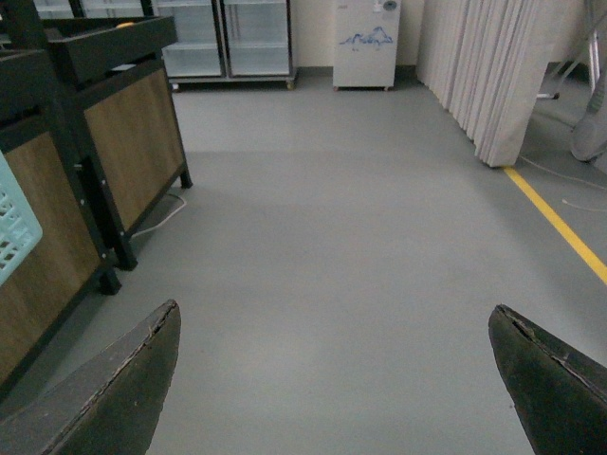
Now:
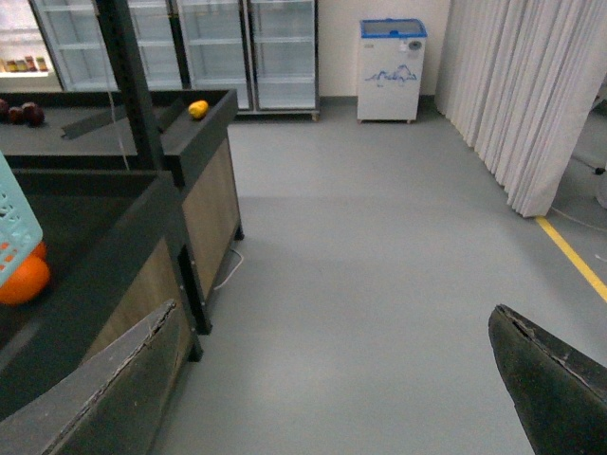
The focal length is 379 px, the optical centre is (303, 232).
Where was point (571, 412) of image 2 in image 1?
on the gripper
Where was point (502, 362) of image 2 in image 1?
on the gripper
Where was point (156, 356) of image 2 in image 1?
on the gripper
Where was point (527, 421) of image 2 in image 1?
on the gripper
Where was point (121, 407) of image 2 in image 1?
on the gripper
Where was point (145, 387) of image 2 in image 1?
on the gripper
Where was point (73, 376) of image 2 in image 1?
on the gripper
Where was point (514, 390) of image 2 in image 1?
on the gripper
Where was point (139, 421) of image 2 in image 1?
on the gripper
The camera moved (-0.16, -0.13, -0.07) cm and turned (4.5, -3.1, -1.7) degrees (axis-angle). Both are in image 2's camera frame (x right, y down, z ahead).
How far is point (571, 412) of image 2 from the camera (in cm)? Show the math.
Same point in image 1: it moves with the camera, so can't triangulate
Depth ≈ 7.4 cm
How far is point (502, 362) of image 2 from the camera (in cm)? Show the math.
Same point in image 1: it moves with the camera, so can't triangulate
Depth ≈ 9.4 cm
